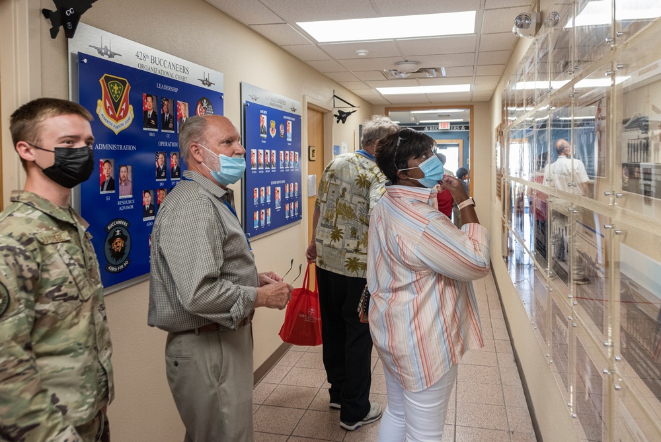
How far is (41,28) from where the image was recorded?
1.87 metres

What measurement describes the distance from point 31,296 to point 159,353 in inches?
56.4

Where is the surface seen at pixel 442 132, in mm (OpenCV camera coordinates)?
(3498, -2755, 16594)

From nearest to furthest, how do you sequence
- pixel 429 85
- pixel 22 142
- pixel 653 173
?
pixel 653 173 → pixel 22 142 → pixel 429 85

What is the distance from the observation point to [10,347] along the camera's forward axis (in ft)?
3.92

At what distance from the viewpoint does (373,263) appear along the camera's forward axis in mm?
2076

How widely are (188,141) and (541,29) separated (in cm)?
187

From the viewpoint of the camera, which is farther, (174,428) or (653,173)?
(174,428)

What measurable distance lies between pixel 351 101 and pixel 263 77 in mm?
3403

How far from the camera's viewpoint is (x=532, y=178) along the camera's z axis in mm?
2898

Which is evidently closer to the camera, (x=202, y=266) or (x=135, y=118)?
(x=202, y=266)

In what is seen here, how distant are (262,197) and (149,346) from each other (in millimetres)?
1569

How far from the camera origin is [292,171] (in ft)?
14.9

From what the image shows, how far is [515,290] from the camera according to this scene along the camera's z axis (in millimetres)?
3854

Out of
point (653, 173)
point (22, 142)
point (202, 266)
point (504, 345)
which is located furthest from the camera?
point (504, 345)

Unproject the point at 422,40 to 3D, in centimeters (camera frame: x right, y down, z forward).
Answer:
(70, -139, 409)

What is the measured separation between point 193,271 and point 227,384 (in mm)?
444

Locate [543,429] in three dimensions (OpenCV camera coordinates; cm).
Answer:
(109, 107, 273)

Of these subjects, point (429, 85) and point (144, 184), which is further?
point (429, 85)

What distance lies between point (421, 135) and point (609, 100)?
0.77m

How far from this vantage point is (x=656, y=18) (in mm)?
1004

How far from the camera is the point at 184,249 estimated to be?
1.68 meters

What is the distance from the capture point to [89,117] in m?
1.55
